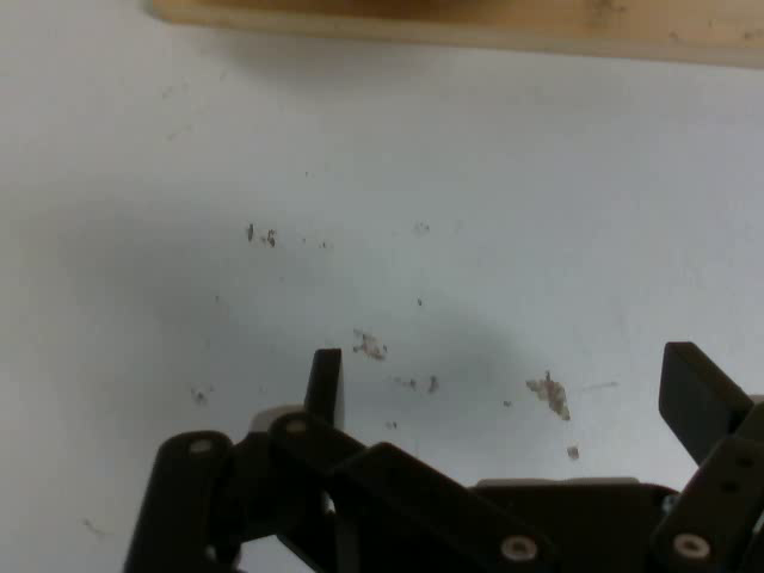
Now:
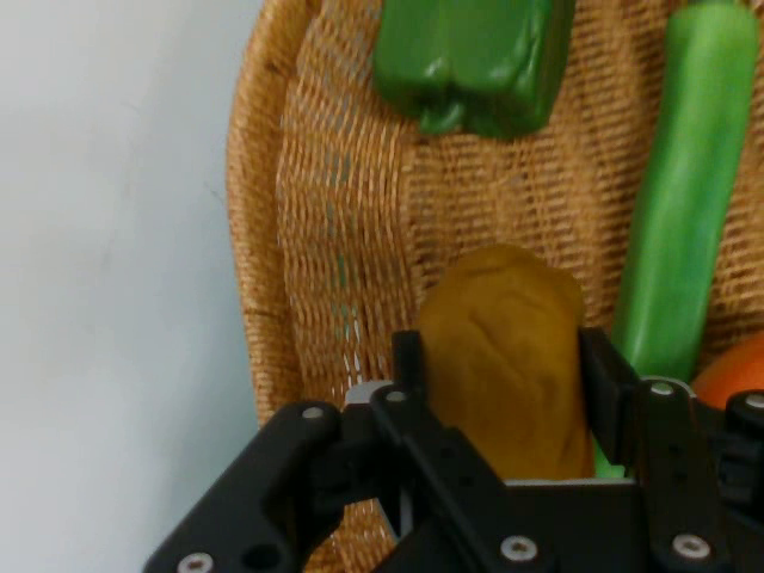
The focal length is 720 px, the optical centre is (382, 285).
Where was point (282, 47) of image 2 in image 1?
out of view
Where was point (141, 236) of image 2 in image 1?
out of view
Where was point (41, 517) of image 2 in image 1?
out of view
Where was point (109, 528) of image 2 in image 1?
out of view
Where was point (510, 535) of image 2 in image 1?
on the gripper
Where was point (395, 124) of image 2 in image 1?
out of view
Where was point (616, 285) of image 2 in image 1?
out of view
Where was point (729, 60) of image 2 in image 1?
out of view
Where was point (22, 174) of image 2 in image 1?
out of view
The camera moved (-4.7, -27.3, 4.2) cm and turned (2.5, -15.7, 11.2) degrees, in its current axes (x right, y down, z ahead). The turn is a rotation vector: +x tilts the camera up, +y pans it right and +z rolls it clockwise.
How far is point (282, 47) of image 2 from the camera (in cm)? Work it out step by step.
Match in image 1: out of view, so can't triangulate
Estimated depth ~ 27.8 cm
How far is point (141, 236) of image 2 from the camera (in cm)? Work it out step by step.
Match in image 1: out of view, so can't triangulate
Estimated depth ~ 41.7 cm
